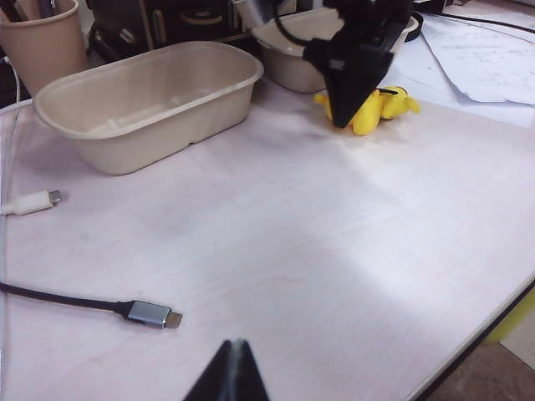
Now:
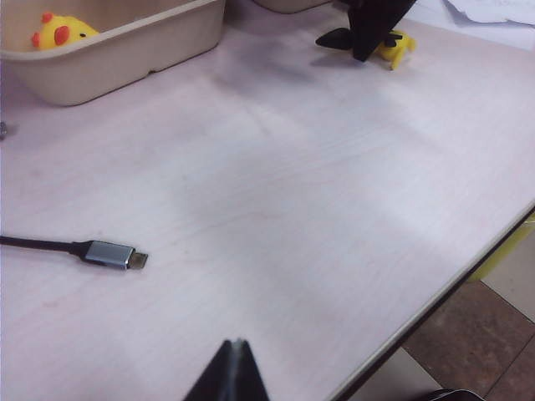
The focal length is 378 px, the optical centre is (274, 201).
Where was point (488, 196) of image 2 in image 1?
[493, 266]
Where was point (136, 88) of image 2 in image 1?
[173, 160]
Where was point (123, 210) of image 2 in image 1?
[160, 272]
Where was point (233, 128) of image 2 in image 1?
[258, 197]
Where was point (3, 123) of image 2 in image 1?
[58, 191]
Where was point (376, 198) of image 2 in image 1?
[389, 265]
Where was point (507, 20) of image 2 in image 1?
[506, 100]
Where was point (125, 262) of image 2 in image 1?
[163, 321]
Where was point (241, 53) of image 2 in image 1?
[265, 129]
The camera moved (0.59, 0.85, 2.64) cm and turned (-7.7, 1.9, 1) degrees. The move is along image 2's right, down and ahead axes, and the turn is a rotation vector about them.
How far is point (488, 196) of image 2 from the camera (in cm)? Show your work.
Match in image 1: (493, 266)
Lens distortion: small
With the camera's turn undone = (493, 266) rotated by (7.7, -1.9, -1) degrees = (474, 210)
Parallax in x = 474 - 488 = -14 px
Pixels from centre = 474 - 274 = 200 px
Depth = (focal length × move right - pixels from centre × move ahead) / parallax = (378 × 0.59 - 200 × 2.64) / (-14) = (223.02 - 528) / (-14) = -304.98 / (-14) = 21.8 cm
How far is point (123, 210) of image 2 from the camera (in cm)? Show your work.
Match in image 1: (160, 272)
Lens distortion: small
With the camera's turn undone = (160, 272) rotated by (7.7, -1.9, -1) degrees = (149, 223)
Parallax in x = 149 - 123 = 26 px
Pixels from centre = 149 - 274 = -125 px
Depth = (focal length × move right - pixels from centre × move ahead) / parallax = (378 × 0.59 - (-125) × 2.64) / 26 = (223.02 - (-330)) / 26 = 553.02 / 26 = 21.3 cm
